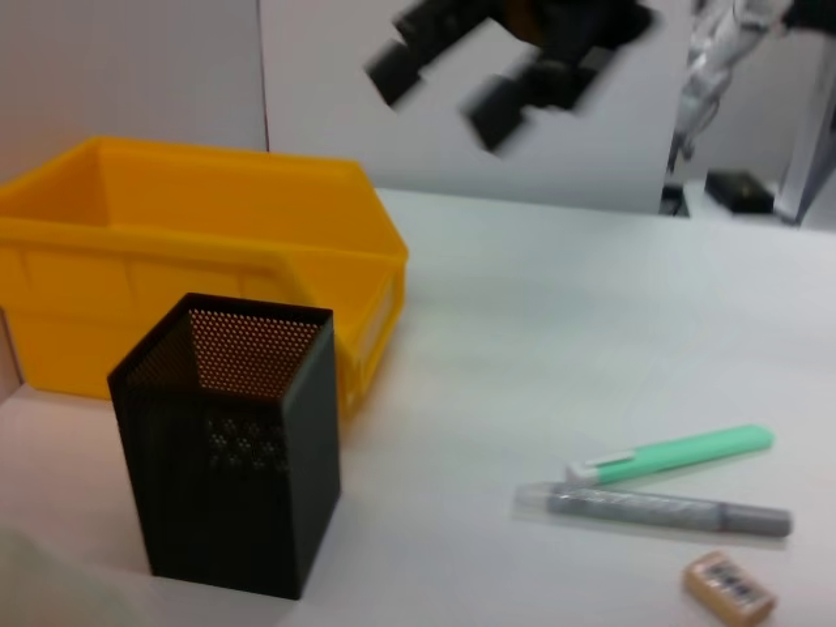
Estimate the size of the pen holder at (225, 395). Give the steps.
Physical span: about 12.9 cm
Opposite edges: (220, 298), (228, 587)
Apparent span = sqrt((228 - 220)^2 + (587 - 298)^2) = 289 px
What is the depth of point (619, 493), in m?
0.400
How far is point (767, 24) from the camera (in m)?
1.659
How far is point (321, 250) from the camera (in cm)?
52.7
